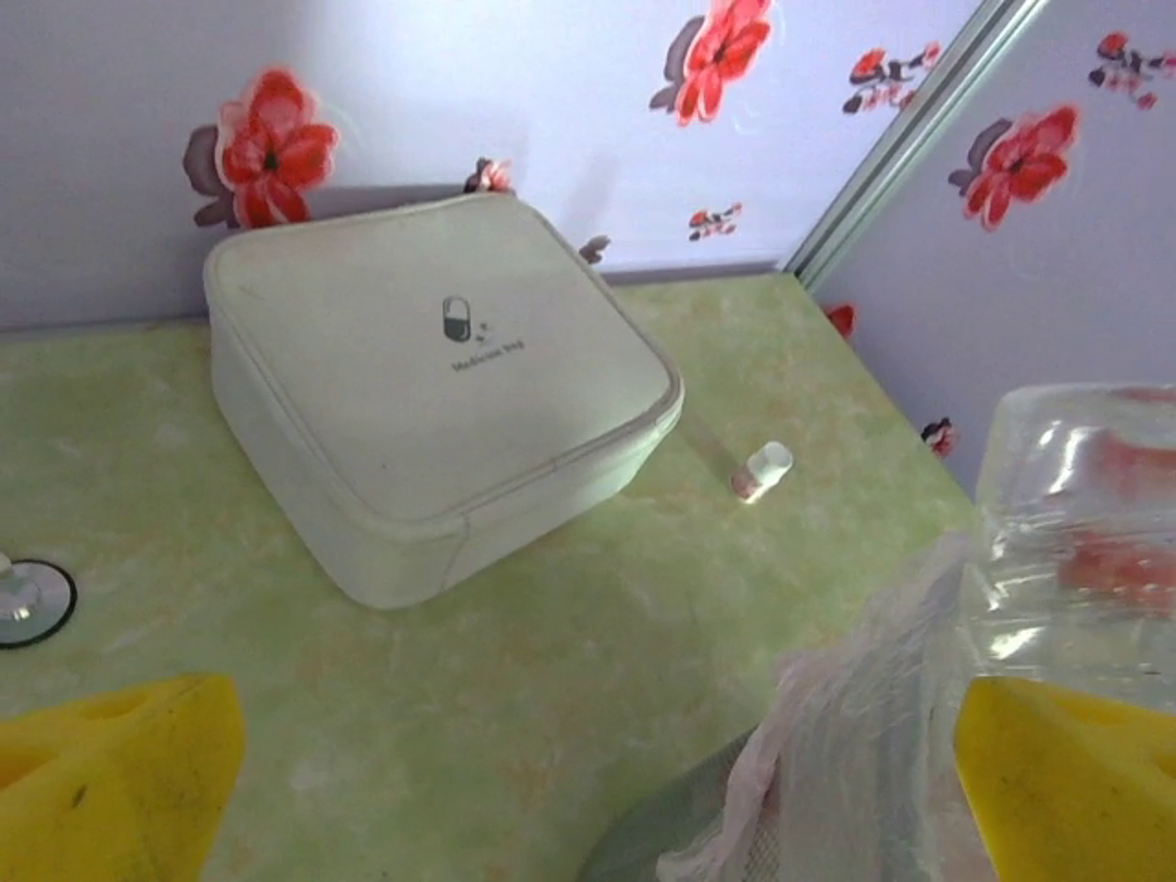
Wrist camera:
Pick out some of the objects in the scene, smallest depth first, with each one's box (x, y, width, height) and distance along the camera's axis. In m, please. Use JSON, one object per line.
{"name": "round silver black disc", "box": [0, 560, 77, 89], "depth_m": 0.354}
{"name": "small glass vial", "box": [729, 441, 65, 62], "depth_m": 0.558}

